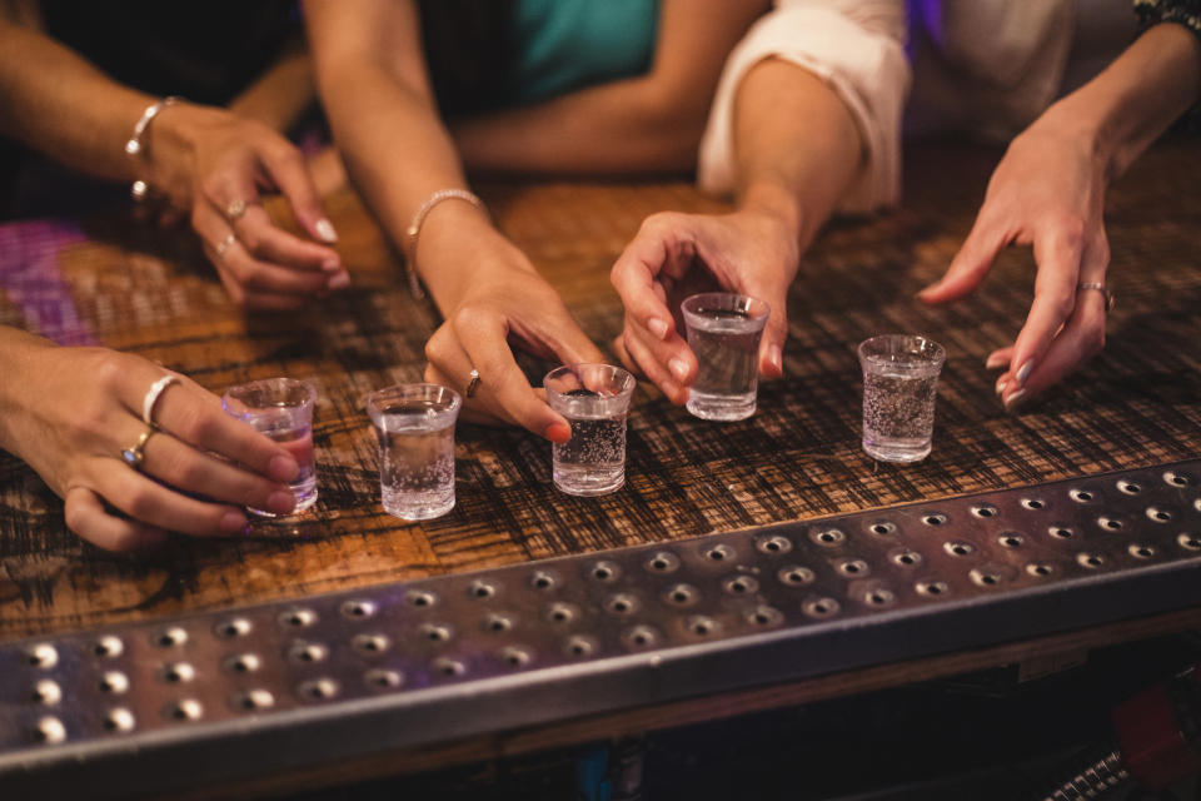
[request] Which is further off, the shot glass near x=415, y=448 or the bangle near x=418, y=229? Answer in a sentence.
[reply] I'd go with the bangle.
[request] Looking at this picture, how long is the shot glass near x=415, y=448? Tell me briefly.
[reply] Around 5.5 centimeters, longest side.
